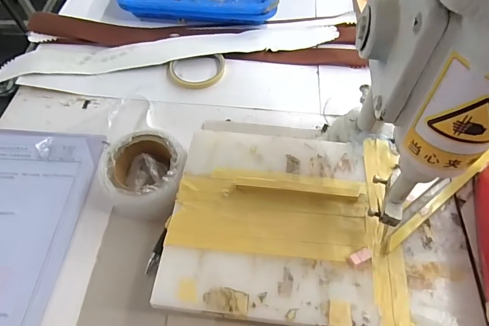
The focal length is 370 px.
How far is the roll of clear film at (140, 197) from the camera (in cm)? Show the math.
Opposite edges: (143, 130), (143, 220)
Physical span: about 11.0 cm
Span in the image = 220 - 130 = 90 px
Depth = focal length * physical span / span in the image = 370 * 11.0 / 90 = 45.2 cm
